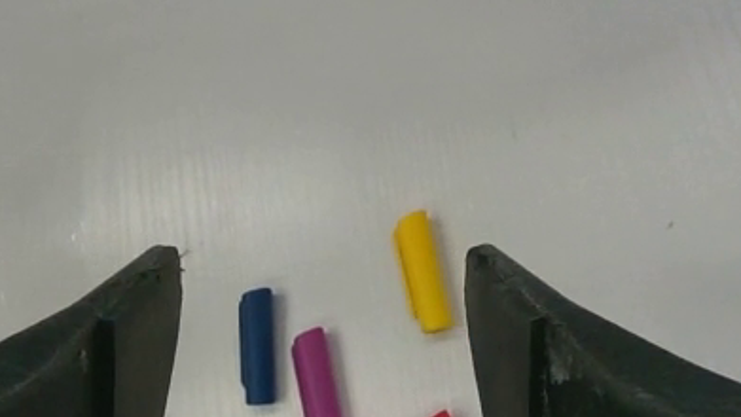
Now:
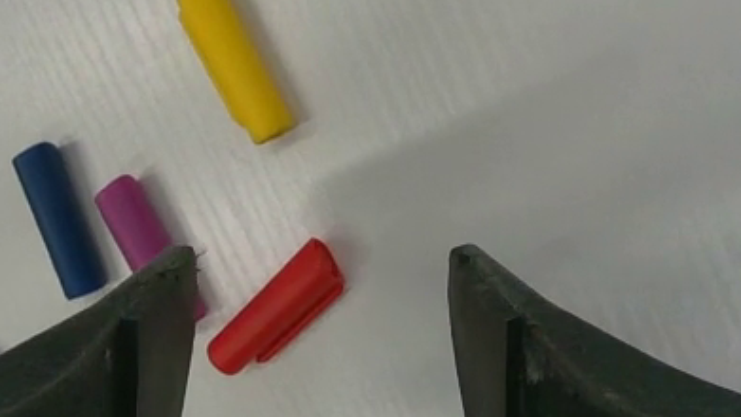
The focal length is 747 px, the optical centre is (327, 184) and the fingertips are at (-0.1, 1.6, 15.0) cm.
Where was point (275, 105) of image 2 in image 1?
[443, 310]
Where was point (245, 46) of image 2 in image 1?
[435, 266]
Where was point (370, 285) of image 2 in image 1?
out of view
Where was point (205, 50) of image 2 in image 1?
[407, 261]
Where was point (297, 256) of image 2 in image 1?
out of view
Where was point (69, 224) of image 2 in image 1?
[264, 352]
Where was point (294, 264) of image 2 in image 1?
out of view
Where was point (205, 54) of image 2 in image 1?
[407, 263]
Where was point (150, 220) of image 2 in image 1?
[327, 366]
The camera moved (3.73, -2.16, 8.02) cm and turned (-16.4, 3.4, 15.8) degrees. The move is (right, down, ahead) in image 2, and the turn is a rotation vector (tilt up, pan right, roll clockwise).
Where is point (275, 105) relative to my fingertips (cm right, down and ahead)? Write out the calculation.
Same point in image 1: (443, 310)
Lens distortion: small
Corrected for the turn = (443, 310) rotated by (16.4, -3.4, -15.8) degrees = (398, 67)
Shift in x = 398 - 275 = 123 px
Pixels from centre = 398 - 327 = 71 px
Depth = (focal length · move right - pixels from centre · move ahead) / shift = (747 · 3.73 - 71 · 8.02) / 123 = (2786.31 - 569.42) / 123 = 2216.89 / 123 = 18.0 cm
Right of the camera = (x - centre x) · depth / focal length = (275 - 327) · 18.0 / 747 = -1.3 cm
Down from the camera = (y - centre y) · depth / focal length = (105 - 184) · 18.0 / 747 = -1.9 cm
Offset = (right, down, depth) - fingertips = (-1.3, -1.9, 18.0) - (-0.1, 1.6, 15.0) = (-1.2, -3.5, 3.0) cm
Between the fingers? no
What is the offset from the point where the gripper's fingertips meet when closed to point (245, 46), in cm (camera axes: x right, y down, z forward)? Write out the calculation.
Same point in image 1: (435, 266)
Lens distortion: small
Corrected for the turn = (435, 266) rotated by (16.4, -3.4, -15.8) degrees = (380, 26)
Shift in x = 380 - 245 = 135 px
Pixels from centre = 380 - 327 = 53 px
Depth = (focal length · move right - pixels from centre · move ahead) / shift = (747 · 3.73 - 53 · 8.02) / 135 = (2786.31 - 425.06) / 135 = 2361.25 / 135 = 17.5 cm
Right of the camera = (x - centre x) · depth / focal length = (245 - 327) · 17.5 / 747 = -1.9 cm
Down from the camera = (y - centre y) · depth / focal length = (46 - 184) · 17.5 / 747 = -3.2 cm
Offset = (right, down, depth) - fingertips = (-1.9, -3.2, 17.5) - (-0.1, 1.6, 15.0) = (-1.8, -4.8, 2.5) cm
Between the fingers? no
